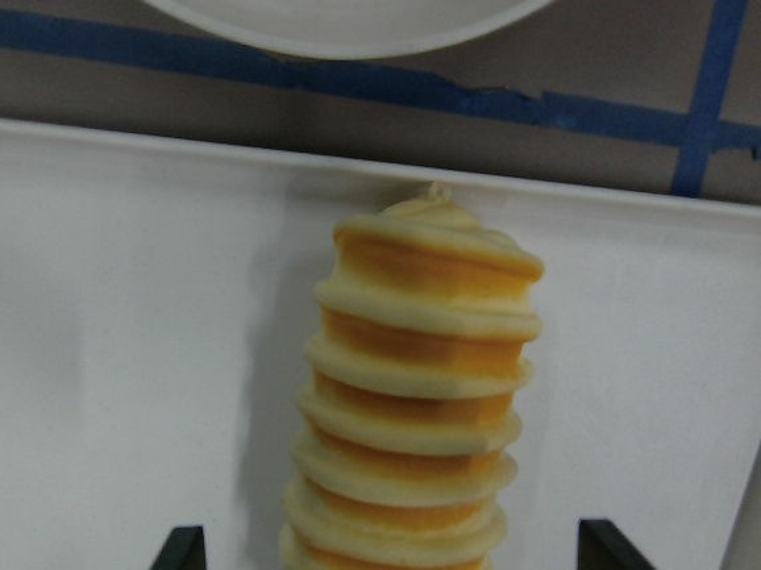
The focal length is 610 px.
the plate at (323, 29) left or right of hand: left
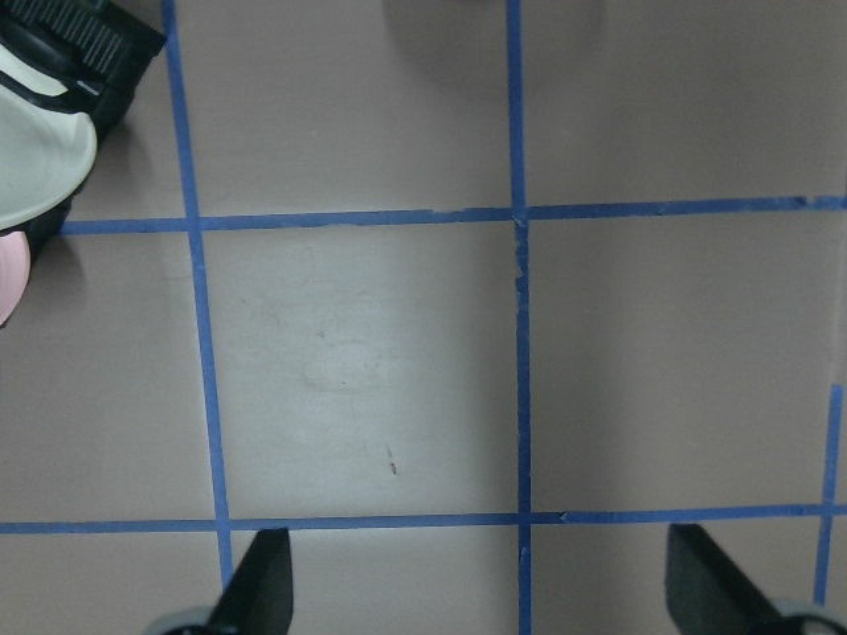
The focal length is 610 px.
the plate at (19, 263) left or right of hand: left
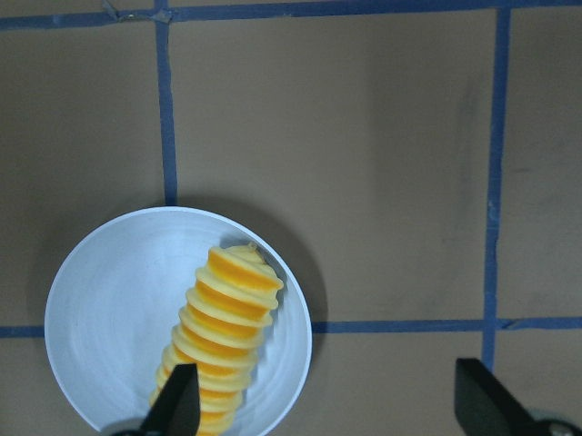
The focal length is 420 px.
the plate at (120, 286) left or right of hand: left
